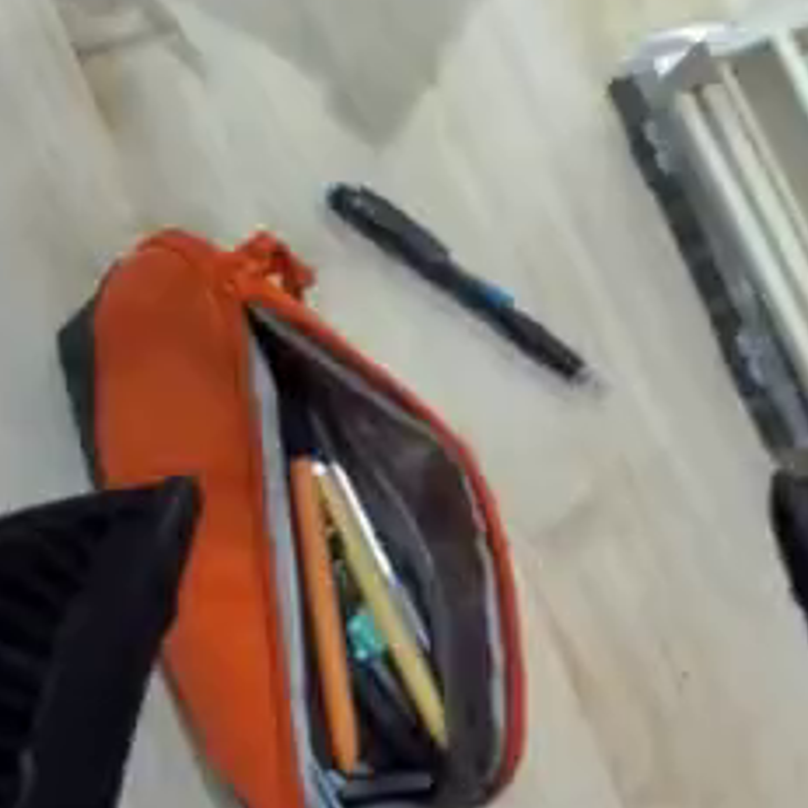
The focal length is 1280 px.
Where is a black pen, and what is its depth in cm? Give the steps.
Pixel: (362, 208)
Endpoints: (333, 186), (588, 377)
Apparent size = √((588 - 333)² + (377 - 186)²) = 319 px
True size ≈ 13.3 cm
Distance from the camera = focal length · true size / apparent size = 1280 · 13.3 / 319 = 53.4 cm
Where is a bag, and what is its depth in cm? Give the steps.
Pixel: (229, 400)
Endpoints: (201, 240), (408, 798)
Apparent size = √((408 - 201)² + (798 - 240)²) = 595 px
True size ≈ 20.5 cm
Distance from the camera = focal length · true size / apparent size = 1280 · 20.5 / 595 = 44.1 cm
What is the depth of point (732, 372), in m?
0.58
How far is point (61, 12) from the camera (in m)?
0.51
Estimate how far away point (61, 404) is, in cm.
46.9
